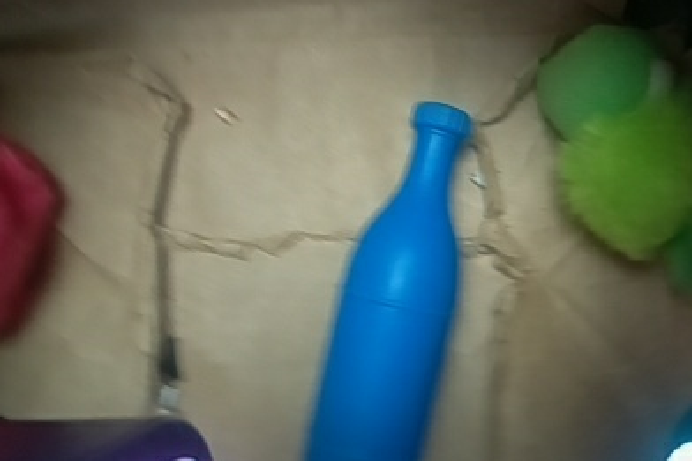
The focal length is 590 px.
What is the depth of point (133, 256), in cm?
17.5
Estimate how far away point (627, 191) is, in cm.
14.5
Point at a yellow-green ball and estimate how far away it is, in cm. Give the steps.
Position in the image: (641, 168)
Opposite edges: (601, 118), (687, 218)
Size in pixels = sqrt((687 - 601)**2 + (218 - 118)**2) = 132 px
Real size ~ 3.3 cm
Distance from the camera = focal length * real size / size in pixels = 590 * 3.3 / 132 = 14.8 cm
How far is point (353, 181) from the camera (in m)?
0.179
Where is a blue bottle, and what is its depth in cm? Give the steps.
Position in the image: (383, 366)
Opposite edges: (341, 291), (453, 317)
Size in pixels = sqrt((453 - 341)**2 + (317 - 291)**2) = 115 px
Real size ~ 3.1 cm
Distance from the camera = focal length * real size / size in pixels = 590 * 3.1 / 115 = 15.9 cm
